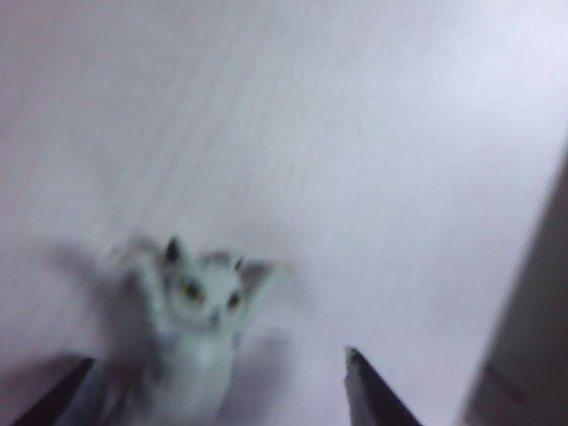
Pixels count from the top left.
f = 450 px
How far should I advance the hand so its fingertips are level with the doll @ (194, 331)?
7 mm.
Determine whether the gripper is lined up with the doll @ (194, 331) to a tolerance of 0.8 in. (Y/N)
Y.
